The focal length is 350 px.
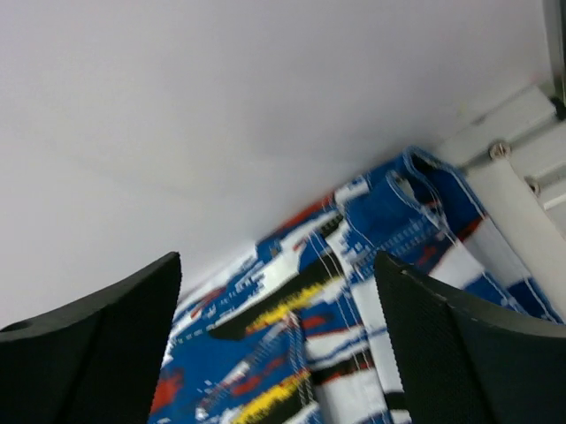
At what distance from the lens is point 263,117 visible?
16.8cm

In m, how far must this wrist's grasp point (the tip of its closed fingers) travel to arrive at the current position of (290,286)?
0.107

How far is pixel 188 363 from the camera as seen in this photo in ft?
0.988

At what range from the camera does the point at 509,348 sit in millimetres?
63

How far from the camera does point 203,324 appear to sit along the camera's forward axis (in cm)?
30.2

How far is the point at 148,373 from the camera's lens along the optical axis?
0.111 m

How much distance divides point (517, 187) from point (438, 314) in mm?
138

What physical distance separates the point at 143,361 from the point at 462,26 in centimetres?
18.7

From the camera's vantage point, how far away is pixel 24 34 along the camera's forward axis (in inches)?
4.33

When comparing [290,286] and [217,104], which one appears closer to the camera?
[217,104]

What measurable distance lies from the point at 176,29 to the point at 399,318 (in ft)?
0.421

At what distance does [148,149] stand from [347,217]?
4.87 inches

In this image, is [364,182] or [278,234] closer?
[364,182]

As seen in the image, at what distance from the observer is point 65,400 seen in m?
0.070

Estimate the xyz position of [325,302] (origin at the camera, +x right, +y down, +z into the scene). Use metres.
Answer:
(0.029, 0.058, 0.224)

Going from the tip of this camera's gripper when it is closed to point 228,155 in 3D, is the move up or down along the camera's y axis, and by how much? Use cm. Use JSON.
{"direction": "up", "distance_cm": 5.2}

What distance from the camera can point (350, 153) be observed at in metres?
0.215

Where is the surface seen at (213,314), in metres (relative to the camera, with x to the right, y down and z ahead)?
(-0.059, 0.088, 0.299)

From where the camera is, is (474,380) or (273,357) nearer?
(474,380)

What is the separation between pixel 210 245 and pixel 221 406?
0.122 meters

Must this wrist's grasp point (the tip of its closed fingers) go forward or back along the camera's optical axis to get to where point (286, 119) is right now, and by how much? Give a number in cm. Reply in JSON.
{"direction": "forward", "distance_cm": 2.5}

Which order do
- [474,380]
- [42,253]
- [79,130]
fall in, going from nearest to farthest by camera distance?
[474,380] → [79,130] → [42,253]

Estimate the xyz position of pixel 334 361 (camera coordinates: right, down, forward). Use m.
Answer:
(0.032, 0.088, 0.205)

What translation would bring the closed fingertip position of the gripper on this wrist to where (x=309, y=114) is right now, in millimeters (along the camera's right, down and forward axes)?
(16, -71, 26)

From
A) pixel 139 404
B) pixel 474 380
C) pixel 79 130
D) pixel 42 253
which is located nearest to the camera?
pixel 474 380

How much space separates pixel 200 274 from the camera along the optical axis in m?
0.309

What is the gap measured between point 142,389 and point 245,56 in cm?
12.5
